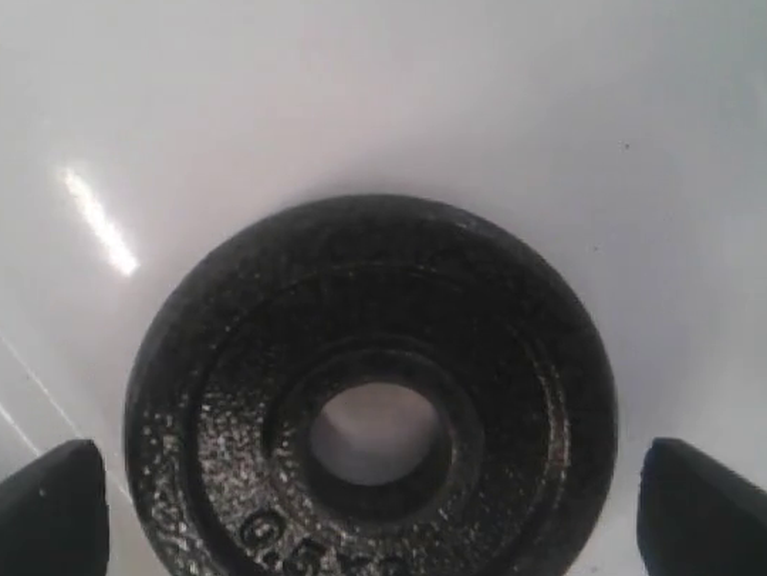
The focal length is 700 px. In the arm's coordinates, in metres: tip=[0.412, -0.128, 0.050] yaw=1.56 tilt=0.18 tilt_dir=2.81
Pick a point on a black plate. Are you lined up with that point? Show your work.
Black plate: pixel (371, 427)
Spot straight below the gripper: (366, 435)
Offset right in the image ~ 0.001 m
Offset up in the image ~ 0.002 m
Image right, in the arm's axes = (cos(yaw), sin(yaw)) = (cos(1.56), sin(1.56)) = (0.011, 1.000)
Image up, in the arm's axes = (-sin(yaw), cos(yaw)) = (-1.000, 0.011)
Move = offset right * image right + offset up * image up = 0.001 * (0.011, 1.000) + 0.002 * (-1.000, 0.011) = (-0.002, 0.001) m
Target = tip + move = (0.412, -0.128) + (-0.002, 0.001) = (0.410, -0.127) m
Distance to move = sqrt((-0.002)**2 + 0.001**2) = 0.002 m
Lined up (within 0.02 m)? 0.002 < 0.02, so yes
